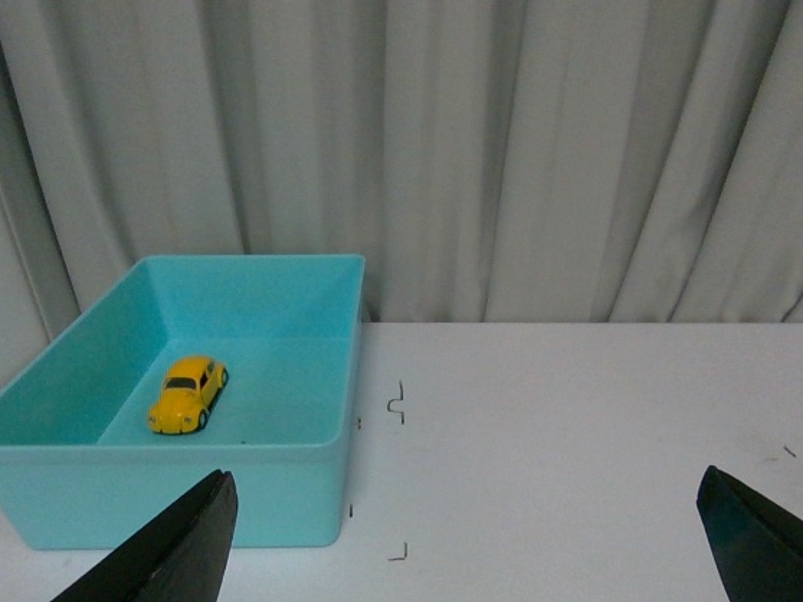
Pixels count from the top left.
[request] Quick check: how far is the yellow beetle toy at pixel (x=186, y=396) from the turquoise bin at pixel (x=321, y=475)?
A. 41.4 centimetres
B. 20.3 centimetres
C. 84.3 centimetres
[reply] B.
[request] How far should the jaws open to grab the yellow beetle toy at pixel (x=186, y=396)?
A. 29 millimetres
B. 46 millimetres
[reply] B.
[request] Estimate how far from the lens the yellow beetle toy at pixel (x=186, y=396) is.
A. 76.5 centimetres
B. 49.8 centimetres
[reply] B.
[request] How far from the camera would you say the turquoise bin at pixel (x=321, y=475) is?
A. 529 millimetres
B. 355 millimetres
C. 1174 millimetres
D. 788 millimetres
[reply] B.
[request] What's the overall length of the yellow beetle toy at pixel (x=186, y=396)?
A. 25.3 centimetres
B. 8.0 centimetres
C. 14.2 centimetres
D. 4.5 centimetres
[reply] B.
